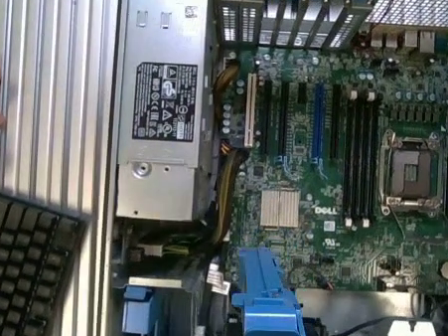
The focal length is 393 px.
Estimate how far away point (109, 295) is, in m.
0.321
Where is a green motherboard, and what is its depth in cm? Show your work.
Position in the image: (348, 160)
Endpoints: (354, 50), (354, 289)
Size in pixels = 289 - 50 = 239 px
True size ≈ 29.1 cm
Distance = focal length · true size / size in pixels = 393 · 29.1 / 239 = 47.9 cm
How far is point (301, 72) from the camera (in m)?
0.476
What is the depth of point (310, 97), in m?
0.475
